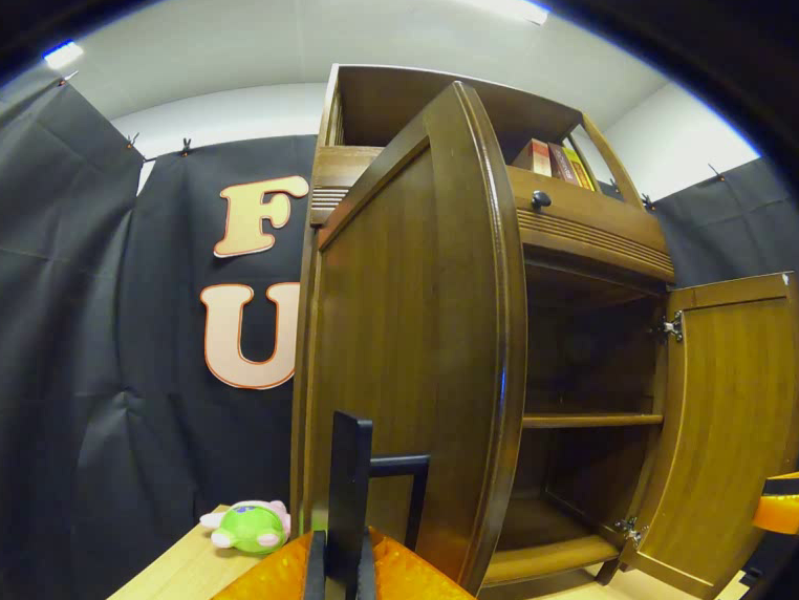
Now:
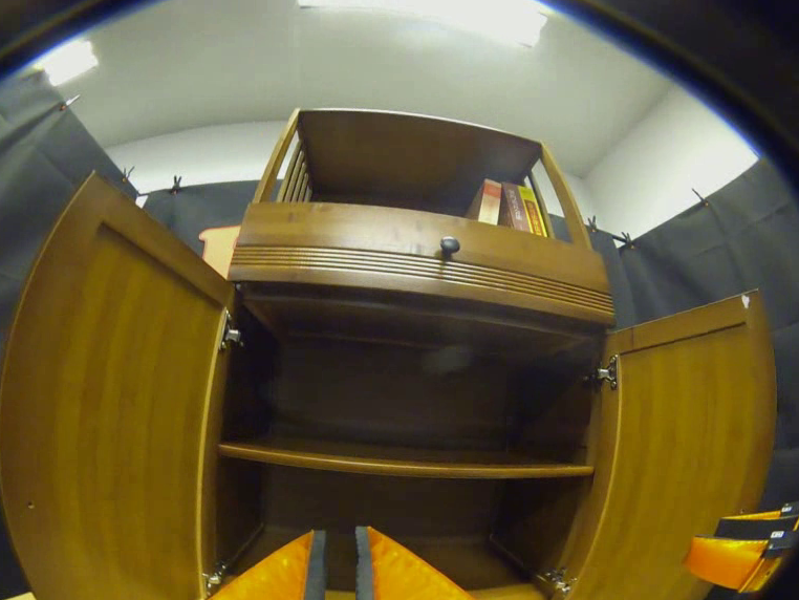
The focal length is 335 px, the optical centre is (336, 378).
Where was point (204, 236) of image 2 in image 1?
[227, 194]
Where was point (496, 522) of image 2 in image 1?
[552, 475]
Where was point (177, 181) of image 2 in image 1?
[187, 144]
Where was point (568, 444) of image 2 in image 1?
[632, 393]
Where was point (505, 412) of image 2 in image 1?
[559, 365]
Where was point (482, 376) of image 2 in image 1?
[537, 328]
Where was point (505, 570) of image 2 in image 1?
[569, 521]
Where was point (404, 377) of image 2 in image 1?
hidden
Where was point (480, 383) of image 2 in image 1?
[535, 336]
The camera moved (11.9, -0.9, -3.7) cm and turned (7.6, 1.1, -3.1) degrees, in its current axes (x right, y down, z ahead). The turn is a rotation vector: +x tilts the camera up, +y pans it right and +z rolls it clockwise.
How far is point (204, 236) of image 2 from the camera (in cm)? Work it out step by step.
Same point in image 1: (227, 194)
Lens distortion: too large to triangulate
Estimated depth: about 102.0 cm
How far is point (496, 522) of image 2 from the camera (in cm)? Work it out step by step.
Same point in image 1: (552, 475)
Lens distortion: too large to triangulate
Estimated depth: about 69.7 cm
